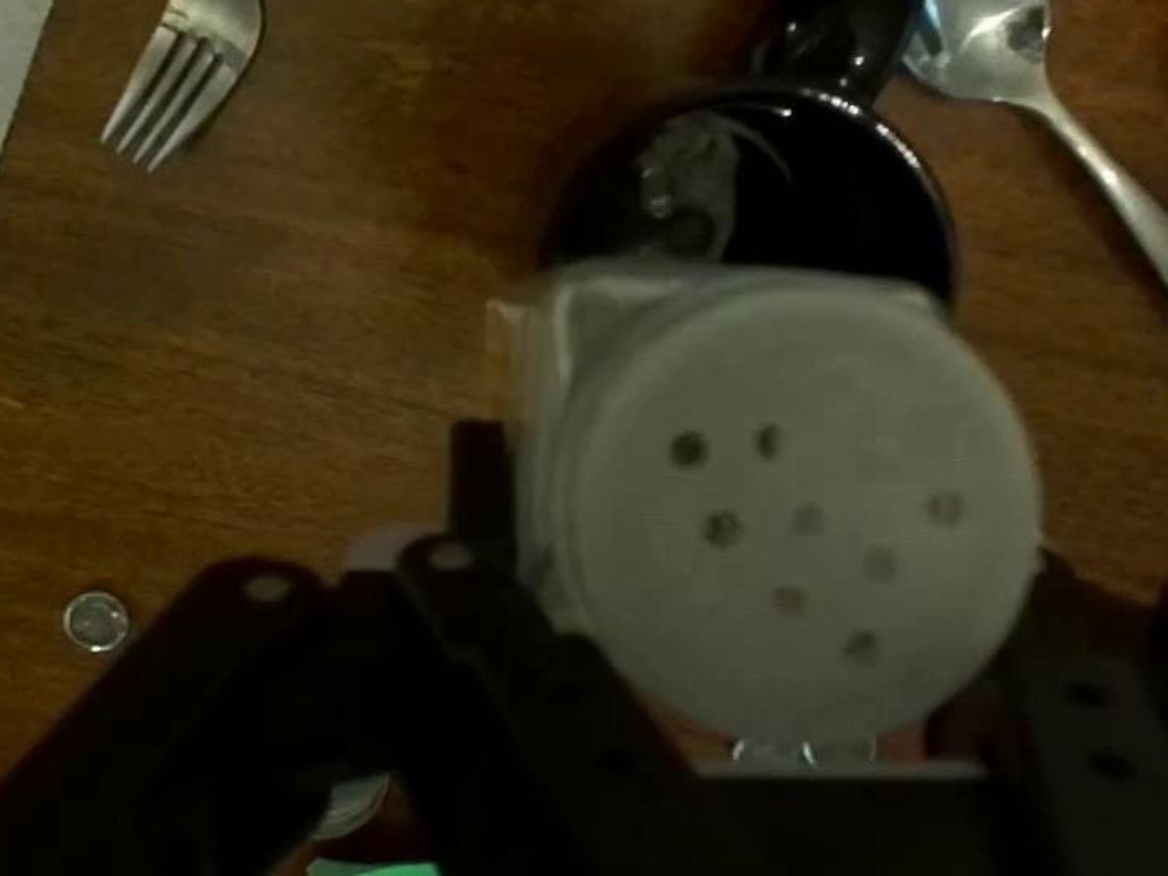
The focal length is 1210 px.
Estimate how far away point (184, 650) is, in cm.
10.7
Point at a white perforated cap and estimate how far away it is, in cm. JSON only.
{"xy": [790, 510], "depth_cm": 12.1}
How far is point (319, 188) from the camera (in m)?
0.324
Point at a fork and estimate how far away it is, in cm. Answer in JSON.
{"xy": [206, 38], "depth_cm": 31.2}
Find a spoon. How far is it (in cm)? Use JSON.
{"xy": [973, 58], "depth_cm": 29.8}
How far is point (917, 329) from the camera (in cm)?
11.8
